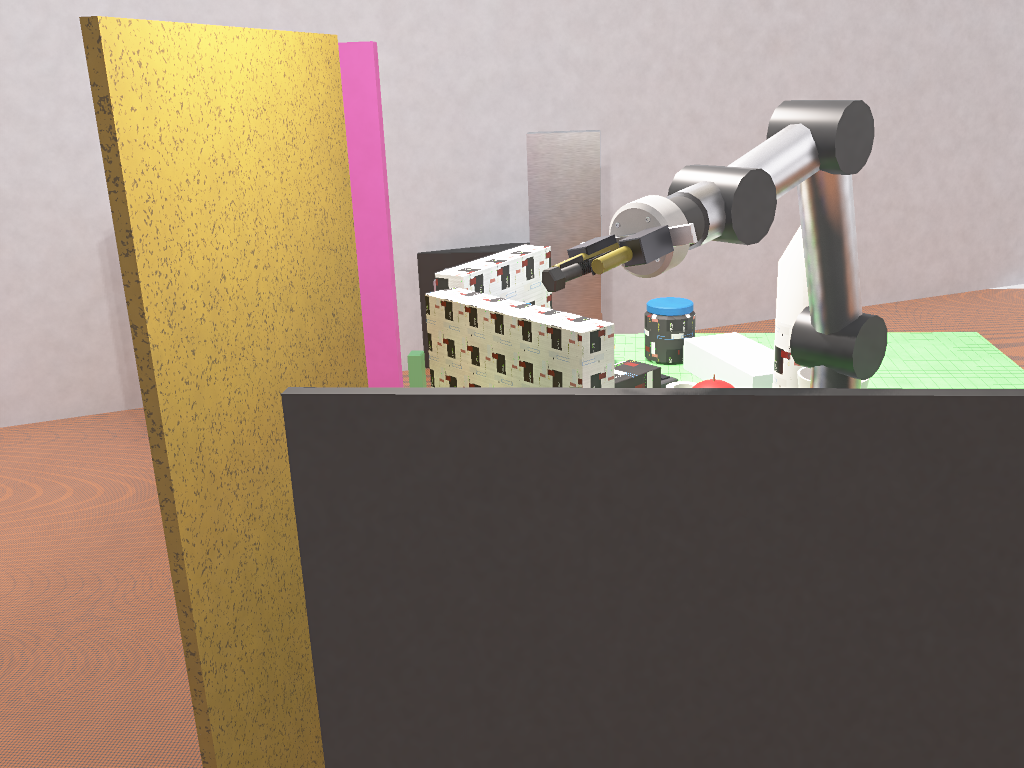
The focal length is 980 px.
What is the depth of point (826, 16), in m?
4.834
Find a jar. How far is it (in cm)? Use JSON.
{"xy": [668, 329], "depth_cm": 165.8}
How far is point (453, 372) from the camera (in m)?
1.323
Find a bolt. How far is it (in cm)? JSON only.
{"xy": [564, 274], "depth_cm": 80.5}
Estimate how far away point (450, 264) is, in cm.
444.7
